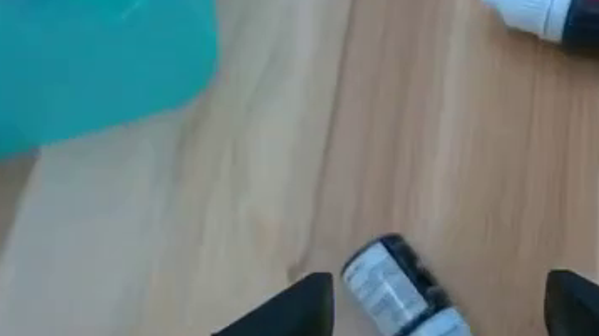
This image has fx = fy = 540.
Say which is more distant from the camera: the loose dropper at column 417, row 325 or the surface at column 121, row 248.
The surface at column 121, row 248

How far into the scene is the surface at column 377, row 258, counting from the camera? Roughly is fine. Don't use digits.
Twelve centimetres

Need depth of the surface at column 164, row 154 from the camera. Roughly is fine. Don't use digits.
Eighteen centimetres

